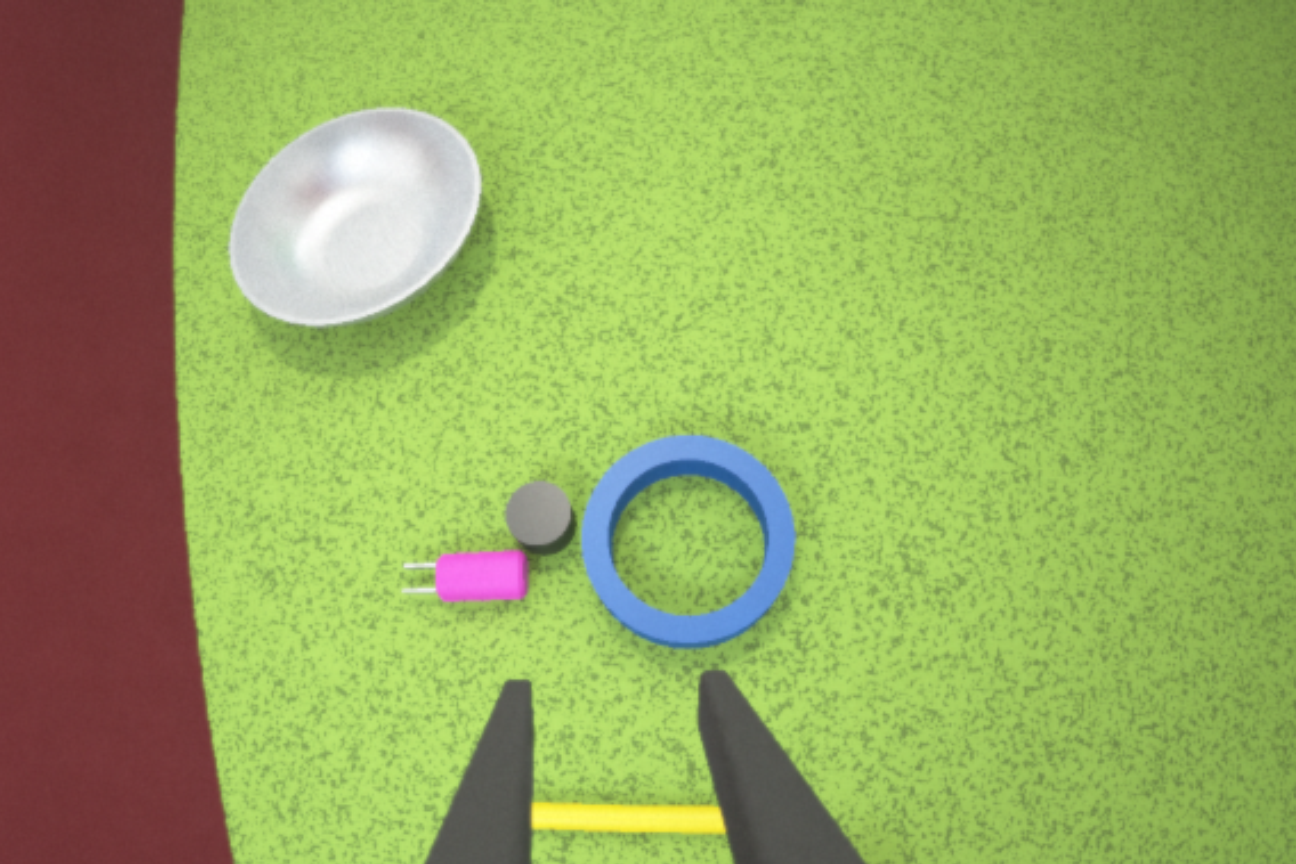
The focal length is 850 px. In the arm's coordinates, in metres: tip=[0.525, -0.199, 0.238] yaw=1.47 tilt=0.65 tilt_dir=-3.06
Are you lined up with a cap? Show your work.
Cap: at (541, 518)
Where the gripper would land if it went straight down: (656, 728)
Gap right in the image: about -0.049 m
Gap up in the image: about 0.103 m
Image right, in the arm's axes = (cos(yaw), sin(yaw)) = (cos(1.47), sin(1.47)) = (0.101, 0.995)
Image up, in the arm's axes = (-sin(yaw), cos(yaw)) = (-0.995, 0.101)
Move = gap right * image right + gap up * image up = -0.049 * (0.101, 0.995) + 0.103 * (-0.995, 0.101) = (-0.107, -0.038) m
New position = tip + move = (0.525, -0.199) + (-0.107, -0.038) = (0.418, -0.237) m
Length of the move = sqrt((-0.107)^2 + (-0.038)^2) = 0.114 m
Lined up (within 0.02 m)? 0.114 >= 0.02, so no
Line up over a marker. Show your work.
Marker: at (626, 817)
Where the gripper would land if it went straight down: (656, 728)
Gap right in the image: about -0.016 m
Gap up in the image: about -0.041 m
Image right, in the arm's axes = (cos(yaw), sin(yaw)) = (cos(1.47), sin(1.47)) = (0.101, 0.995)
Image up, in the arm's axes = (-sin(yaw), cos(yaw)) = (-0.995, 0.101)
Move = gap right * image right + gap up * image up = -0.016 * (0.101, 0.995) + (-0.041) * (-0.995, 0.101) = (0.039, -0.020) m
New position = tip + move = (0.525, -0.199) + (0.039, -0.020) = (0.564, -0.219) m
Length of the move = sqrt(0.039^2 + (-0.020)^2) = 0.044 m
Lined up already (within 0.02 m)? 0.044 >= 0.02, so no
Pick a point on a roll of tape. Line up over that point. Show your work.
Roll of tape: at (694, 463)
Where the gripper would land if it went straight down: (656, 728)
Gap right in the image: about 0.028 m
Gap up in the image: about 0.125 m
Image right, in the arm's axes = (cos(yaw), sin(yaw)) = (cos(1.47), sin(1.47)) = (0.101, 0.995)
Image up, in the arm's axes = (-sin(yaw), cos(yaw)) = (-0.995, 0.101)
Move = gap right * image right + gap up * image up = 0.028 * (0.101, 0.995) + 0.125 * (-0.995, 0.101) = (-0.122, 0.040) m
New position = tip + move = (0.525, -0.199) + (-0.122, 0.040) = (0.403, -0.159) m
Length of the move = sqrt((-0.122)^2 + 0.040^2) = 0.128 m
Lined up already (within 0.02 m)? 0.128 >= 0.02, so no
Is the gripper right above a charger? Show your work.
Charger: at (478, 575)
Where the gripper would land if it went straight down: (656, 728)
Gap right in the image: about -0.081 m
Gap up in the image: about 0.077 m
Image right, in the arm's axes = (cos(yaw), sin(yaw)) = (cos(1.47), sin(1.47)) = (0.101, 0.995)
Image up, in the arm's axes = (-sin(yaw), cos(yaw)) = (-0.995, 0.101)
Move = gap right * image right + gap up * image up = -0.081 * (0.101, 0.995) + 0.077 * (-0.995, 0.101) = (-0.085, -0.073) m
New position = tip + move = (0.525, -0.199) + (-0.085, -0.073) = (0.440, -0.272) m
Length of the move = sqrt((-0.085)^2 + (-0.073)^2) = 0.112 m
Lined up (within 0.02 m)? 0.112 >= 0.02, so no
